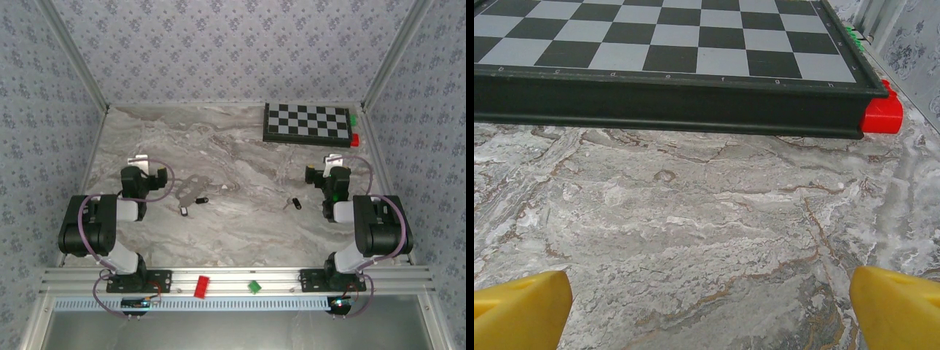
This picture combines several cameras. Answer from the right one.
Q1. Camera-to-surface at (919, 199) range? Use meters. Number only.
A1. 0.196

Q2. Checking: how far is the chessboard seen at (671, 43) from my camera right now? Use meters. Number only.
A2. 0.236

Q3. Ranking the surface at (577, 251) and the surface at (887, 283) by distance from the camera, which comes out farther?
A3. surface at (577, 251)

Q4. The surface at (500, 336) is how far from the camera? Use meters. Number only.
A4. 0.065

Q5. camera to the surface at (598, 251) distance pls
Use meters. Number only.
A5. 0.161

Q6. I want to know how far the surface at (598, 251) is from the chessboard seen at (671, 43). Use meters. Number only.
A6. 0.173

